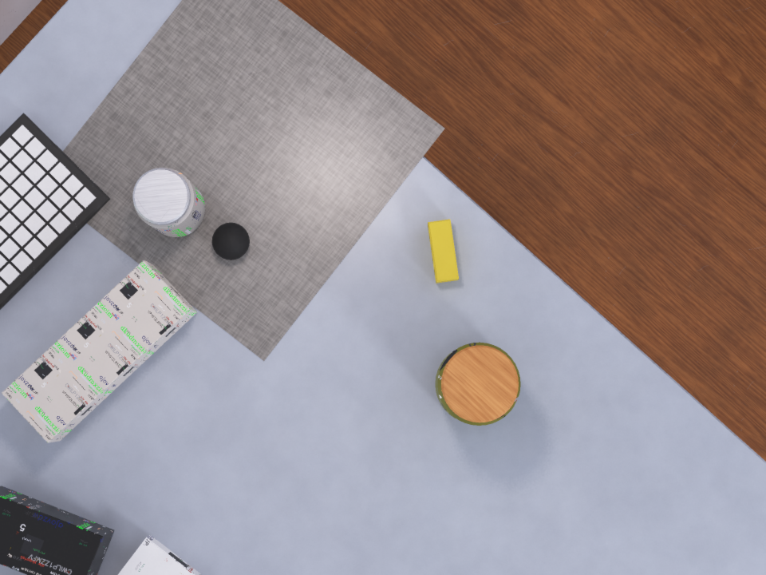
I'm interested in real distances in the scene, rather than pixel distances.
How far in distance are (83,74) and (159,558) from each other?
52.3 centimetres

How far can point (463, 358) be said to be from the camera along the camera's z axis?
5.625ft

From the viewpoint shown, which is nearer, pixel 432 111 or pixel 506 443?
pixel 506 443

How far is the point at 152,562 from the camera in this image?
5.905ft

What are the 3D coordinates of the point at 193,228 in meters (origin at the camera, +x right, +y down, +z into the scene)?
(-0.200, -0.063, 1.823)

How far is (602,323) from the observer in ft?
6.040

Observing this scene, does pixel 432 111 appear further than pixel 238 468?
Yes

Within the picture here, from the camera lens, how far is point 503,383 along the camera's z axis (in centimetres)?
171.3

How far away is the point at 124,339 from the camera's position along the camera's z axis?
1.774 metres

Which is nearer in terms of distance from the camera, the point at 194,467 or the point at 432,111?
the point at 194,467

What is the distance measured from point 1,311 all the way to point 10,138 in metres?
0.184

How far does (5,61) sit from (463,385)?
1.260 m

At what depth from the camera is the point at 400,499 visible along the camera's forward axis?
1.832 metres

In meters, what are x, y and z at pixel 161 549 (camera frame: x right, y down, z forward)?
(-0.231, 0.274, 1.802)

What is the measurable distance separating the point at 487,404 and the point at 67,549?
0.453 m

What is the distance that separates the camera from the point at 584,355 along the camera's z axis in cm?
183.9

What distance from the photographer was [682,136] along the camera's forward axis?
105.14 inches
